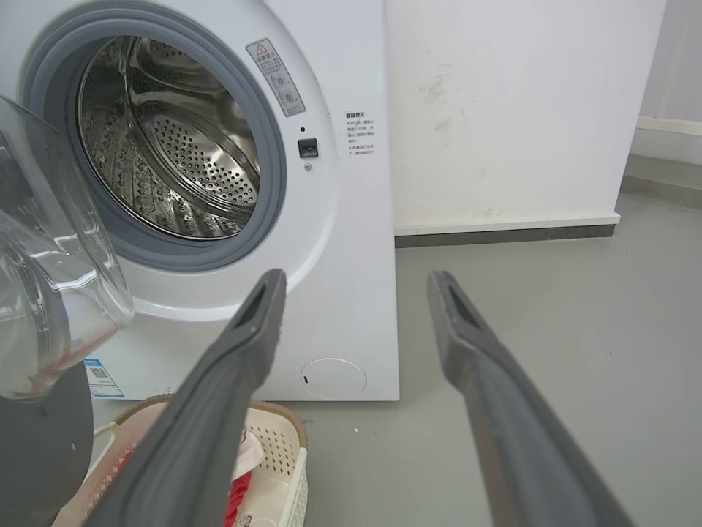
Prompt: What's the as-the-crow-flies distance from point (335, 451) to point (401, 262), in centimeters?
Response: Close to 60.4 cm.

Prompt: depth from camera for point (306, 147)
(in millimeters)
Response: About 432 mm.

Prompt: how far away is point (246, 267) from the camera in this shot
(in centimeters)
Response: Somewhere near 53.0 cm.

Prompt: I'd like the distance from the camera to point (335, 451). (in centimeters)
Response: Looks like 61.3 cm.

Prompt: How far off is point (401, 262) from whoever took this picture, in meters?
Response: I'd say 1.091 m.

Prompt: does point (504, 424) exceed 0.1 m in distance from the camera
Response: no

